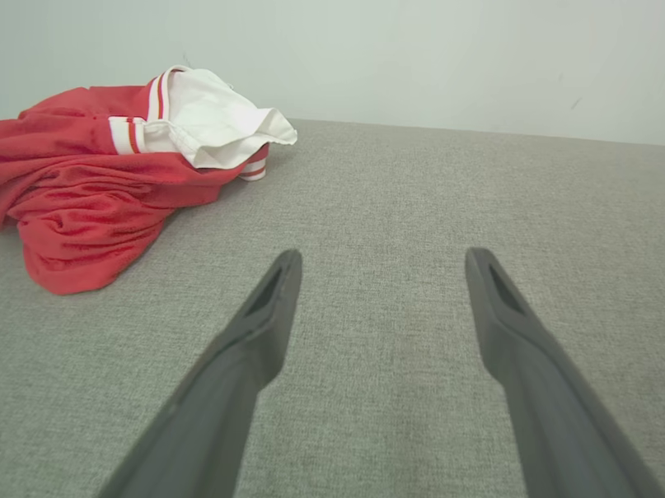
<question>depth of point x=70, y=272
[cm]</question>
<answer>23.8 cm</answer>
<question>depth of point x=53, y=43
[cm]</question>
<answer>62.2 cm</answer>
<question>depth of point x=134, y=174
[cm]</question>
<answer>25.3 cm</answer>
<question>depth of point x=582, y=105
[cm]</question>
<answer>54.6 cm</answer>
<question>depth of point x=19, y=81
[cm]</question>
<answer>66.4 cm</answer>
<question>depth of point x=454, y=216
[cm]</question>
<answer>27.3 cm</answer>
